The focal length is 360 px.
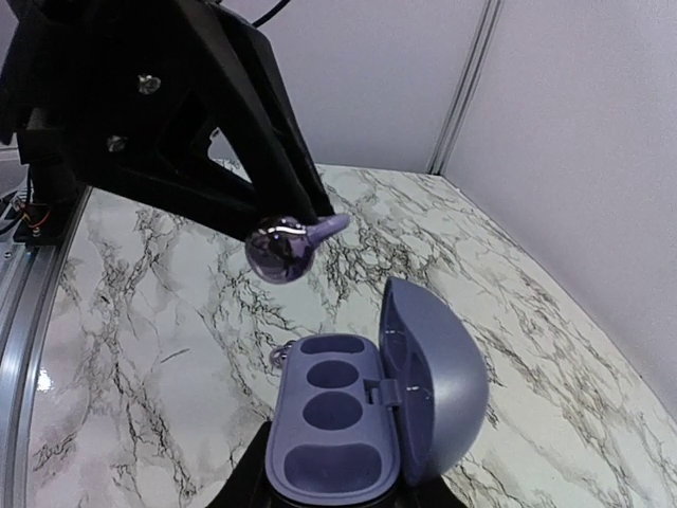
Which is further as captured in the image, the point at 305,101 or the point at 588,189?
the point at 305,101

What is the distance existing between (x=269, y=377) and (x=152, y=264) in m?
0.181

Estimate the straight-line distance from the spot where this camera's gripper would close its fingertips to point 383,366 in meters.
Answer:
0.025

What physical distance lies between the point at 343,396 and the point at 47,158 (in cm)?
45.7

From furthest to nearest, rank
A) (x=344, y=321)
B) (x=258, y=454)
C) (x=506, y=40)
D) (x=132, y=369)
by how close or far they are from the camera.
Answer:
(x=506, y=40) > (x=344, y=321) > (x=132, y=369) > (x=258, y=454)

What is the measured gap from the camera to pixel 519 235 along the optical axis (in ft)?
2.166

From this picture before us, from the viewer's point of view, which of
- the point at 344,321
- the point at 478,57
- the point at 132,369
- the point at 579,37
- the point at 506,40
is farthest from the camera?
the point at 478,57

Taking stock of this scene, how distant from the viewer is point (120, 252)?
36.0cm

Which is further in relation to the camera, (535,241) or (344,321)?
(535,241)

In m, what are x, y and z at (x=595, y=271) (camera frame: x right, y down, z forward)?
(0.450, 0.034, 0.507)

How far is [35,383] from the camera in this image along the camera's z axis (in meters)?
0.212

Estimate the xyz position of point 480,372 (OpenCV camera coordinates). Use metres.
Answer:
(0.028, 0.023, 0.062)

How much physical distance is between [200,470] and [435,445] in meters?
0.221

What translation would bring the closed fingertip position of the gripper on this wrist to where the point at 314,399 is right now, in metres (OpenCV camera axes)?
(-0.005, -0.017, -0.013)

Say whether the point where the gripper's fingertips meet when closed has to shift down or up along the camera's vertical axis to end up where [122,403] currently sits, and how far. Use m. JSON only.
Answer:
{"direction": "down", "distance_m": 0.063}

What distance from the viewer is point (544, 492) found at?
0.233 meters

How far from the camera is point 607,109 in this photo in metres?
0.463

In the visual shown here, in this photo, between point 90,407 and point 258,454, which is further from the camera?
point 90,407

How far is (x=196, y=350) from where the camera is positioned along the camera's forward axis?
0.289 m

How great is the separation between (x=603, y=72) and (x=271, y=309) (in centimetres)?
65.4

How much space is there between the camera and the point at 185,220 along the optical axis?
436mm

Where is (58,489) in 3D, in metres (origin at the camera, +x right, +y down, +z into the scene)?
(-0.179, 0.157, 0.158)

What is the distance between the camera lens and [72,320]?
271 mm

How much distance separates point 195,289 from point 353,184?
1.250 feet

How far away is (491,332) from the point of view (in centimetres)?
40.0

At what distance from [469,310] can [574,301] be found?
0.286 meters

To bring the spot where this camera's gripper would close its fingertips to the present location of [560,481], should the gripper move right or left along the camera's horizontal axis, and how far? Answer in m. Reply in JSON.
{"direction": "right", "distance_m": 0.211}
